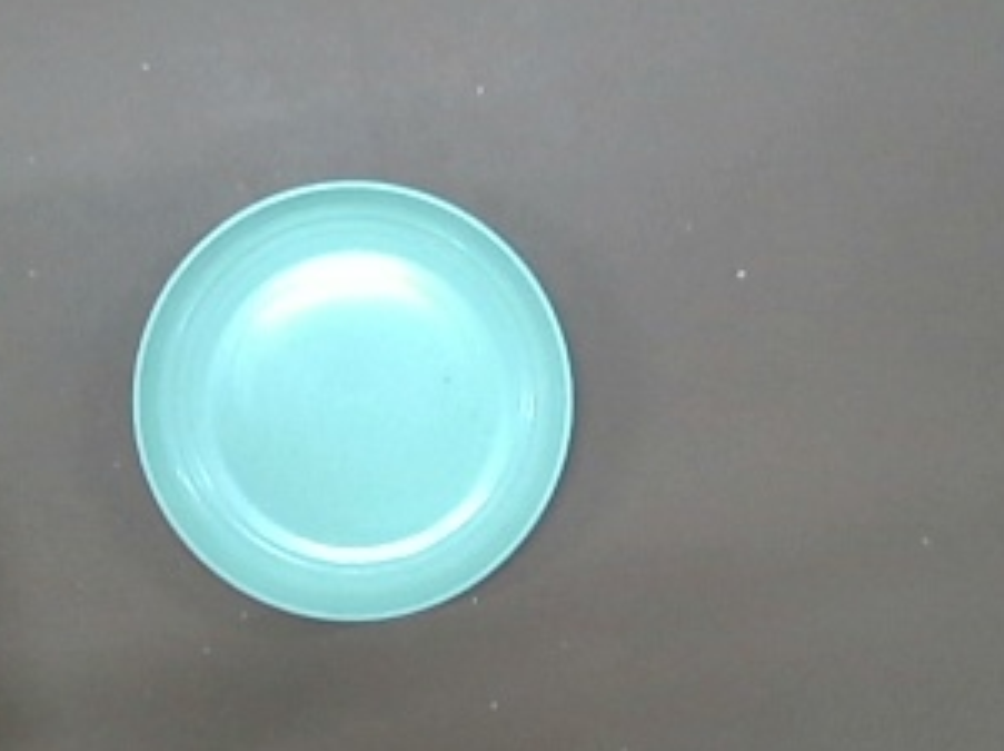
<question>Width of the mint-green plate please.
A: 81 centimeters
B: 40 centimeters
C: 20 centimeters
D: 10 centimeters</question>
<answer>C</answer>
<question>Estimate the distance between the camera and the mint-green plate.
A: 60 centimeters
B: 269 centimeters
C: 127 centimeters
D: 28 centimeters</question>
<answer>A</answer>
